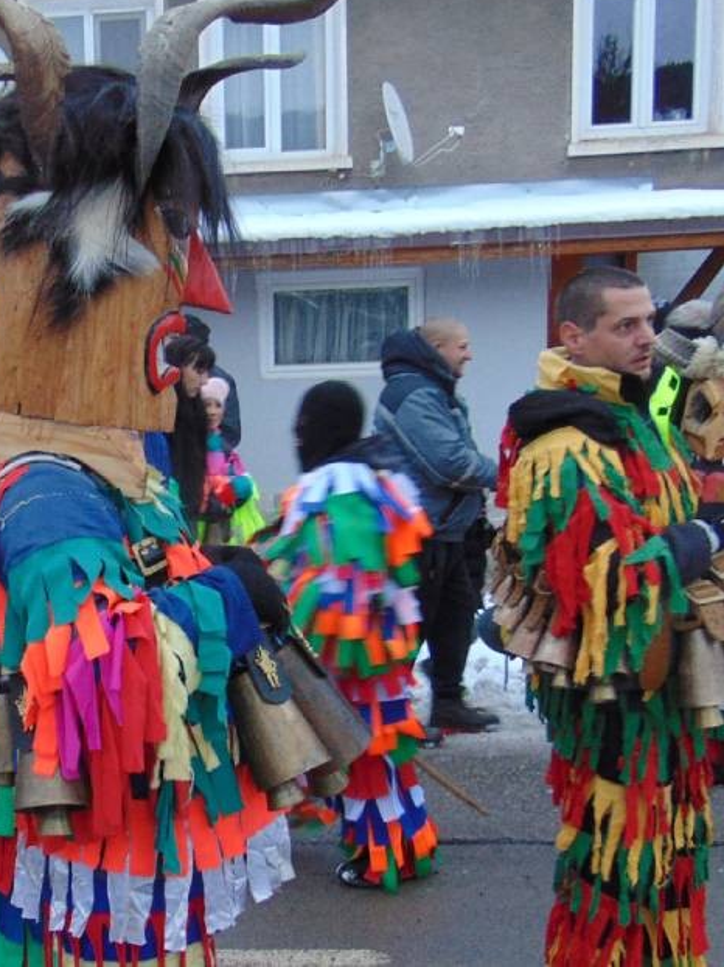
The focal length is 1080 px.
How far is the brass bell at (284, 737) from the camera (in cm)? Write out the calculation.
Endpoints: (235, 673), (303, 798)
True span ≈ 26.4 cm
Apparent span = √((303 − 235)² + (798 − 673)²) = 142 px
Depth = focal length × true span ÷ apparent span = 1080 × 26.4 ÷ 142 = 200.8 cm
